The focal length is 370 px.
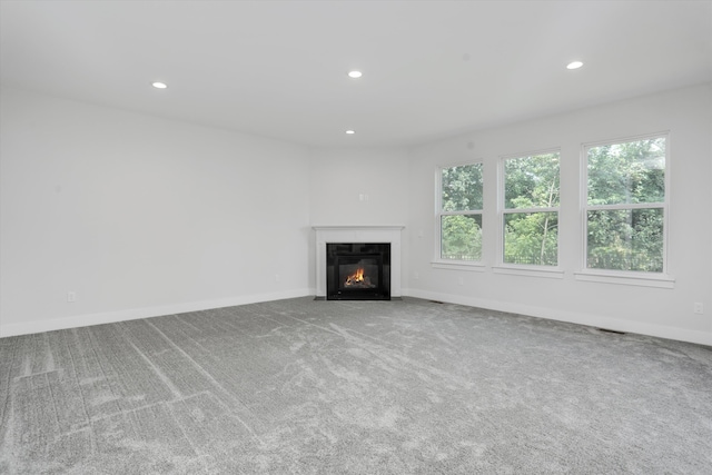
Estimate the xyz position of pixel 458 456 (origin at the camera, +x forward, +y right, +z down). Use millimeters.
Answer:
(1802, 507, 1080)

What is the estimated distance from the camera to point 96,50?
3.03 m

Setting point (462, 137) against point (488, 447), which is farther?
point (462, 137)

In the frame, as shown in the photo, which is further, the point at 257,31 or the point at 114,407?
the point at 257,31

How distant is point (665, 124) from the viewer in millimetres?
3875

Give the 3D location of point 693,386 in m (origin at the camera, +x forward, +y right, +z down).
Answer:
(2.63, 2.43, 1.07)

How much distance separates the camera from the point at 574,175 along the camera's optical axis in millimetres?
4520

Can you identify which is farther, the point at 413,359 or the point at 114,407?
the point at 413,359

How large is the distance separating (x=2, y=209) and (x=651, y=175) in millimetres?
6919

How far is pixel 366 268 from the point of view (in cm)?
627

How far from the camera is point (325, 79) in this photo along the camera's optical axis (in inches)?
142

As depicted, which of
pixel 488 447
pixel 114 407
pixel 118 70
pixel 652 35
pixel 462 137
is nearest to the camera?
pixel 488 447

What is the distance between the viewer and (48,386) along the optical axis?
2582 millimetres

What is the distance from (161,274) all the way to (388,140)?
12.9ft

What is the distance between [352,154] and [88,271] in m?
4.20

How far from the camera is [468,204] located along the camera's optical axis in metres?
5.73

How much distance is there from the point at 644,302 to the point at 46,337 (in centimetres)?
636

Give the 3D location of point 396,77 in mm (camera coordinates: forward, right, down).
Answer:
(3553, 394, -1556)

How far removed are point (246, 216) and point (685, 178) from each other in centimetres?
545

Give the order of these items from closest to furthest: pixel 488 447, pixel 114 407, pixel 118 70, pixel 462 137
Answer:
1. pixel 488 447
2. pixel 114 407
3. pixel 118 70
4. pixel 462 137

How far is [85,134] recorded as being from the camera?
4273 mm

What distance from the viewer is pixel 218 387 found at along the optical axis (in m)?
2.57

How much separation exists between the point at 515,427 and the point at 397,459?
0.76 meters
